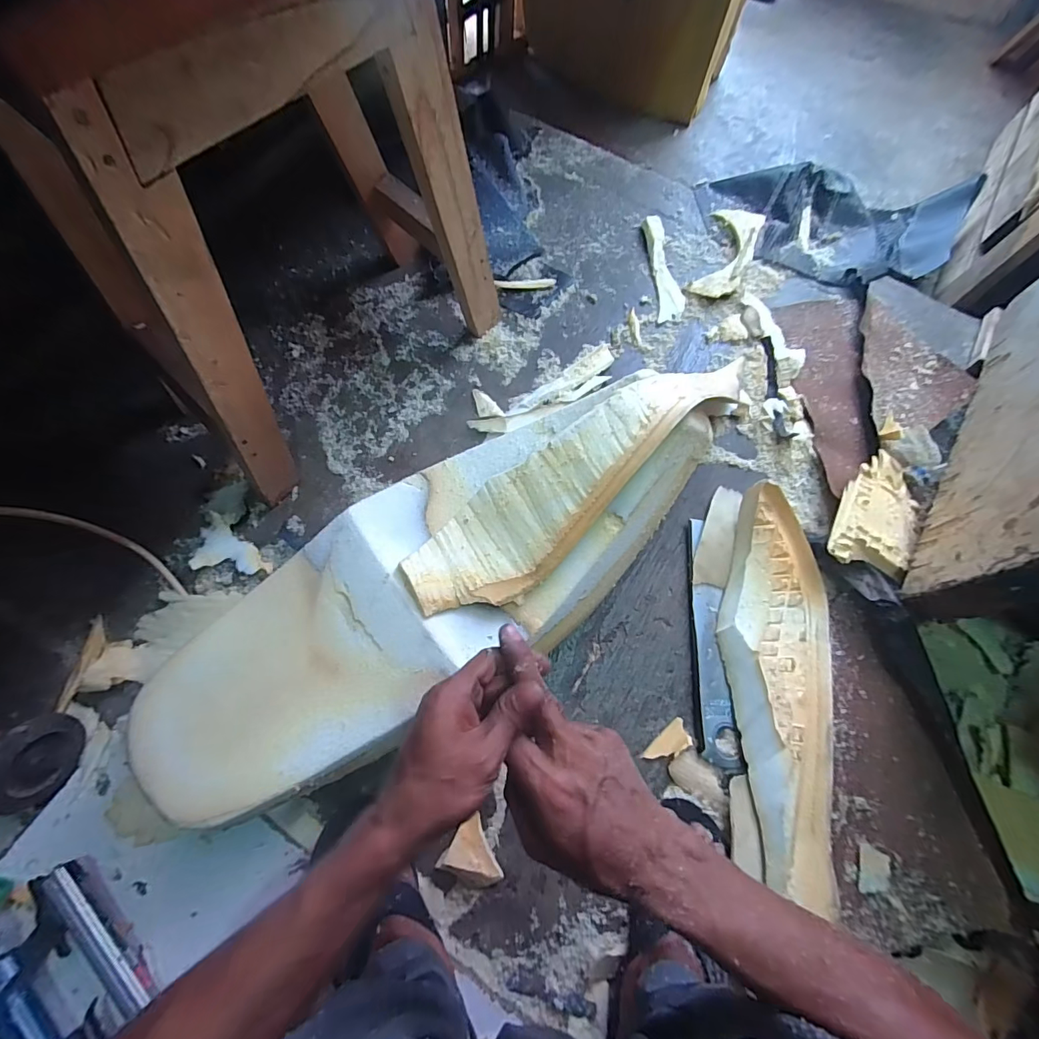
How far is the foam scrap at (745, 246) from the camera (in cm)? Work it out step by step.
Edge pixels: (741, 209), (710, 299)
Physical span ≈ 16.7 cm
Apparent span = √((741 - 710)² + (299 - 209)²) = 95 px
Focal length ≈ 460 px
Distance = focal length × physical span / apparent span = 460 × 16.7 / 95 = 80.9 cm
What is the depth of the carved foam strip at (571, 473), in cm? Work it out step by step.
Edge pixels: (417, 602), (741, 373)
Physical span ≈ 42.9 cm
Apparent span = √((741 - 417)² + (602 - 373)²) = 397 px
Distance = focal length × physical span / apparent span = 460 × 42.9 / 397 = 49.7 cm
